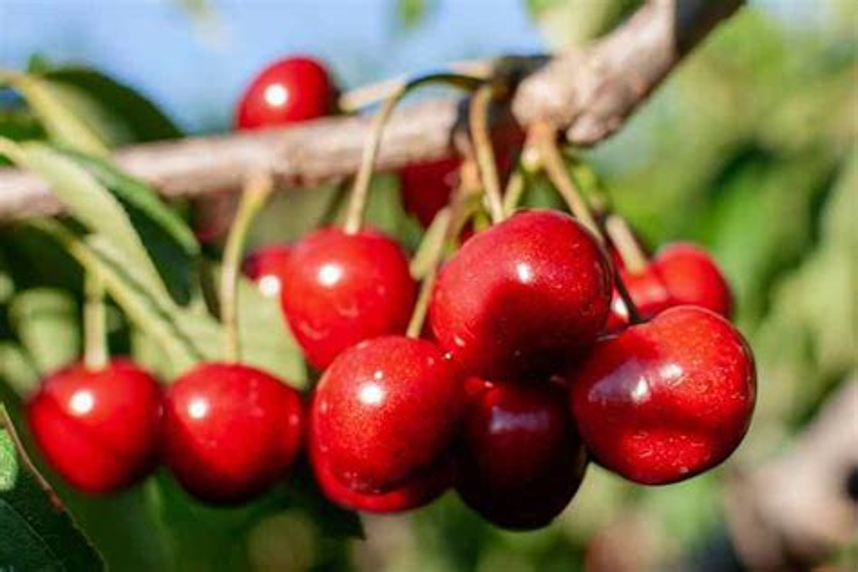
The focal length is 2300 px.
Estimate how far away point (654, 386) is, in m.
0.298
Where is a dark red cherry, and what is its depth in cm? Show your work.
Pixel: (665, 397)
Edge pixels: (585, 442), (748, 348)
Apparent size = sqrt((748 - 585)^2 + (442 - 348)^2) = 188 px
True size: about 2.5 cm
Depth = focal length * true size / apparent size = 2300 * 2.5 / 188 = 30.6 cm
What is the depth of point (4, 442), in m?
0.278
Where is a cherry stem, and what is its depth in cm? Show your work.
Pixel: (234, 257)
Edge pixels: (227, 361), (254, 174)
Apparent size = sqrt((254 - 227)^2 + (361 - 174)^2) = 189 px
True size: about 2.9 cm
Depth = focal length * true size / apparent size = 2300 * 2.9 / 189 = 35.3 cm
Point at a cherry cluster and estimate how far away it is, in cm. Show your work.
Pixel: (448, 384)
Edge pixels: (29, 406), (746, 346)
Apparent size = sqrt((746 - 29)^2 + (406 - 346)^2) = 720 px
True size: about 9.7 cm
Depth = focal length * true size / apparent size = 2300 * 9.7 / 720 = 31.0 cm
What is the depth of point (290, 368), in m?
0.360
